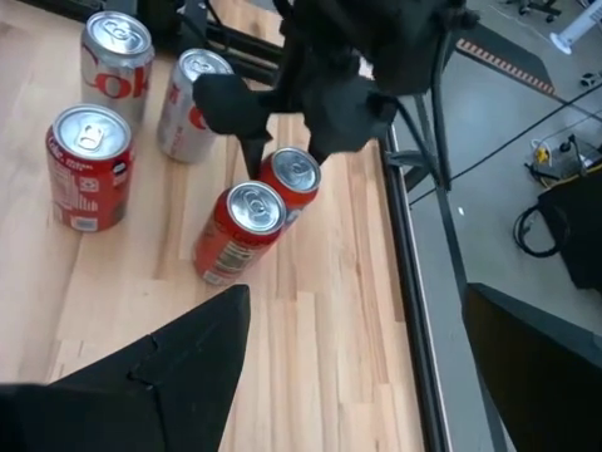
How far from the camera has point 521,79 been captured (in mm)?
3102

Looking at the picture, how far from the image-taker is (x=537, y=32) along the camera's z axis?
12.792 ft

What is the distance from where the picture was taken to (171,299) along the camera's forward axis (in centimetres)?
41.7

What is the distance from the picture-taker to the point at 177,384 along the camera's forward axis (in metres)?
0.07

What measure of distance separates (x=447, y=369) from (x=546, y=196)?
1339mm

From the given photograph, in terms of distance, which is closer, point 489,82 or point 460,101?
point 460,101

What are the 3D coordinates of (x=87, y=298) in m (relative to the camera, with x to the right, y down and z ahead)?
(-0.198, 0.067, 0.386)

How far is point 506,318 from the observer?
83 millimetres

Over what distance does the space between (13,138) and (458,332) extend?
166.5 centimetres

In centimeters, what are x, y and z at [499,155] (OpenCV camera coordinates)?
(126.6, -45.0, 251.4)

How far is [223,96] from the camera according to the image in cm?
33.0

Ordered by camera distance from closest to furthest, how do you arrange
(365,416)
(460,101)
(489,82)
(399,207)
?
(365,416) < (399,207) < (460,101) < (489,82)

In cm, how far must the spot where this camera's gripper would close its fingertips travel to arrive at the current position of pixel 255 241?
25.6

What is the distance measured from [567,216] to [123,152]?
246.9 centimetres

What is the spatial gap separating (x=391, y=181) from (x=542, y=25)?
15.166 feet

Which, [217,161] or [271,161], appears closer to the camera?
[271,161]

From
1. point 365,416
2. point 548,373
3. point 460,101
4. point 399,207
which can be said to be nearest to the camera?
point 548,373

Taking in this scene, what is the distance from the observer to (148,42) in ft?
1.32

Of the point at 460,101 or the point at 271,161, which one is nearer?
the point at 271,161

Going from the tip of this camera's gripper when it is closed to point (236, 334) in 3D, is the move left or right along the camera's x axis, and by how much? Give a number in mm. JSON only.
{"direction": "left", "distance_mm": 31}

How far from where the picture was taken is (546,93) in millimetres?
3131

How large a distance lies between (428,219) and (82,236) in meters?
1.74

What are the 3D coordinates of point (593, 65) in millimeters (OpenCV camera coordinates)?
(3170, -1731, 4200)

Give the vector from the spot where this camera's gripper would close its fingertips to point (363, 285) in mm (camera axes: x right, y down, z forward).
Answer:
(65, 58, 418)

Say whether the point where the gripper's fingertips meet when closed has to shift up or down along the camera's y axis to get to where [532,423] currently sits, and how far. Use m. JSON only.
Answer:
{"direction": "down", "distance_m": 0.019}

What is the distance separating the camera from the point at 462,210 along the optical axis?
208.7cm

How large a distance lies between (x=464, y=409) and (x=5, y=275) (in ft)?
5.21
